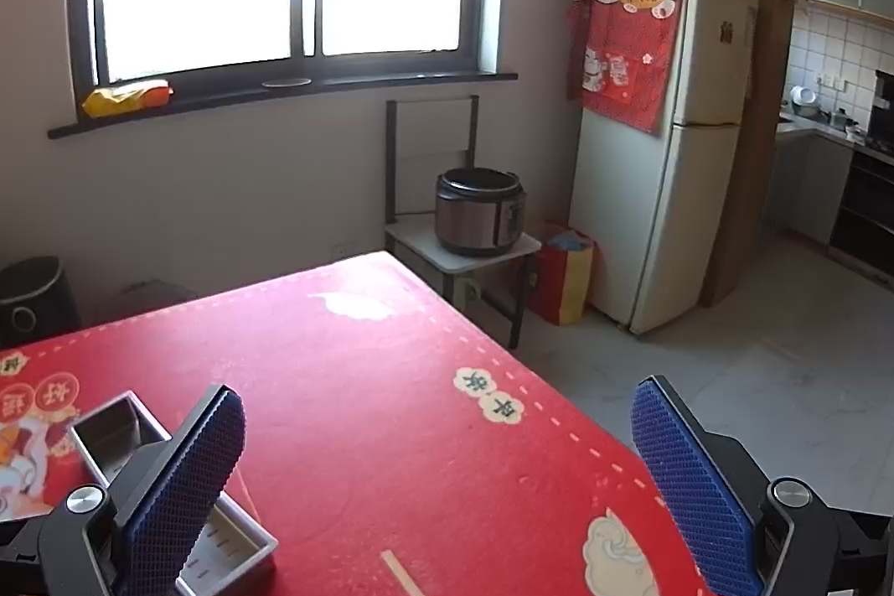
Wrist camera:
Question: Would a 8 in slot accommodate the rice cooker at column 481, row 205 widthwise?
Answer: No.

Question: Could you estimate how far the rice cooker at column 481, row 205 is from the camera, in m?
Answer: 1.490 m.

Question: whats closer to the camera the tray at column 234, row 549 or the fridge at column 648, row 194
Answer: The tray.

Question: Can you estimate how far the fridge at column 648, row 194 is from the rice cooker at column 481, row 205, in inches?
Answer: 27.0 in.

